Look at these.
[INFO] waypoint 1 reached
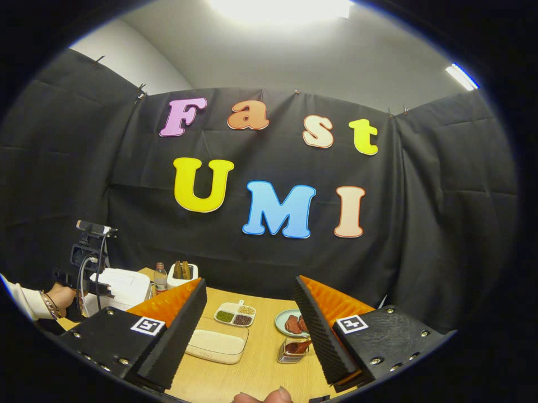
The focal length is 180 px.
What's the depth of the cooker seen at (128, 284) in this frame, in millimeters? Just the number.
382
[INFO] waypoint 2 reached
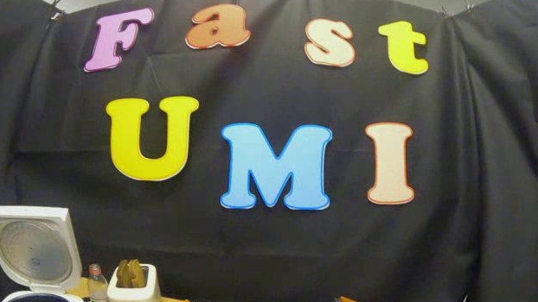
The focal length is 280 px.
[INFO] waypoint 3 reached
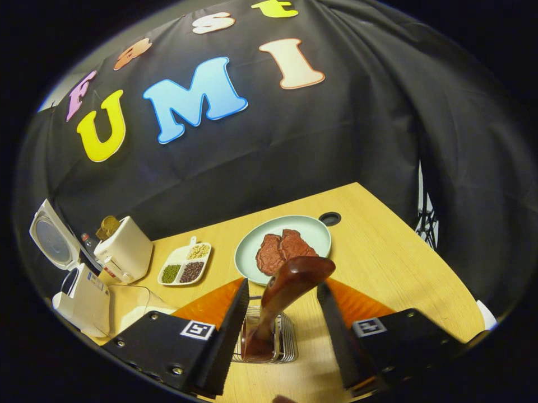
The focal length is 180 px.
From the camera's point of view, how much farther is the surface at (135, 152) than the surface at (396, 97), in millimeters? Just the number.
142
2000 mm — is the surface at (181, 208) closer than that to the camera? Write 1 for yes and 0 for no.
1
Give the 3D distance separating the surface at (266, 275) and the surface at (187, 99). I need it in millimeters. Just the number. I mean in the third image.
640
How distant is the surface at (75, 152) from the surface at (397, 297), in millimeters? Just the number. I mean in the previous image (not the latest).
1265
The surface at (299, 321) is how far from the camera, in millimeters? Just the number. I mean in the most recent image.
195
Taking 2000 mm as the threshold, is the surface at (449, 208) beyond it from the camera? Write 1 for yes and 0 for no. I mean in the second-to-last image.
0
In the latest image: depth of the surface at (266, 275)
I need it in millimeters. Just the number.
288
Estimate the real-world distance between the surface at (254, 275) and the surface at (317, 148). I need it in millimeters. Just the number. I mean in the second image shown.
505
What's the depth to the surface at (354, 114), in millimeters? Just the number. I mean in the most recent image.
467
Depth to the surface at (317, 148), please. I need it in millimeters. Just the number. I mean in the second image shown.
870
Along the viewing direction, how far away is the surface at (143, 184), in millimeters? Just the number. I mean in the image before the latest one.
831
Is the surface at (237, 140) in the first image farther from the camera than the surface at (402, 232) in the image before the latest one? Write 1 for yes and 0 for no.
1
